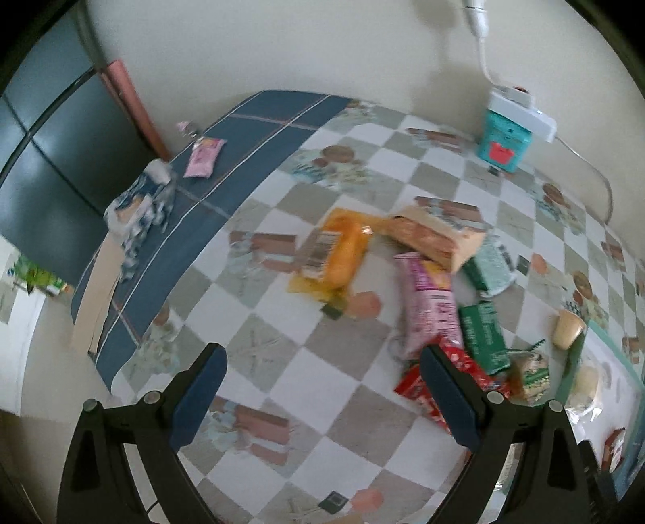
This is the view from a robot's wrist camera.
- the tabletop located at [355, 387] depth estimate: 21.4 cm.
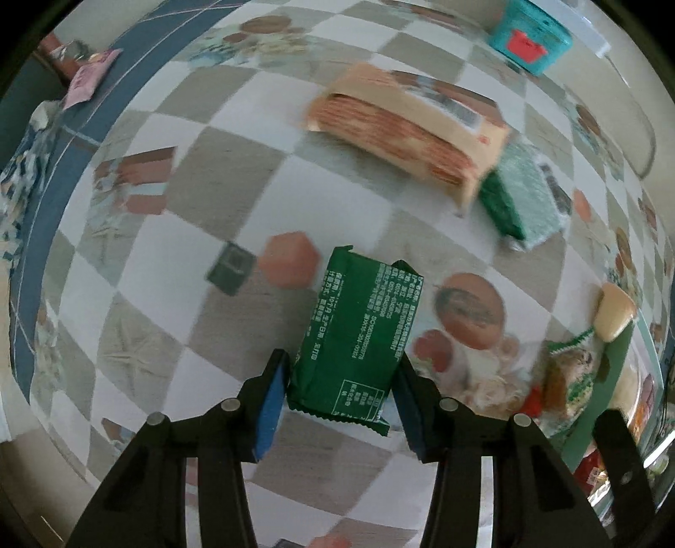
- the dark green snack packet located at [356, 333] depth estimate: 10.2 cm.
